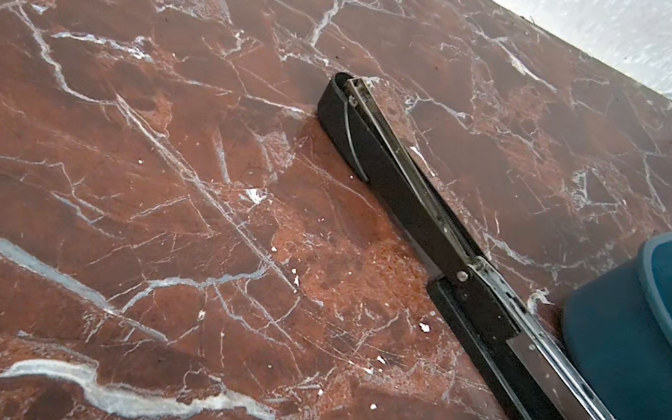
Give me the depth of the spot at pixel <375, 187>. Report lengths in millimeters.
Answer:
Roughly 308 millimeters
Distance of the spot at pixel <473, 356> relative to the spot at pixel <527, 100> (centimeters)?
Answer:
Roughly 31.2 centimeters
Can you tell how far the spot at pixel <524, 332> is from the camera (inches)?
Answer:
Roughly 10.8 inches
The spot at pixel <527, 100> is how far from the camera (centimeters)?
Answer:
Roughly 51.7 centimeters
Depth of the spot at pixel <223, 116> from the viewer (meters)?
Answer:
Roughly 0.275 meters
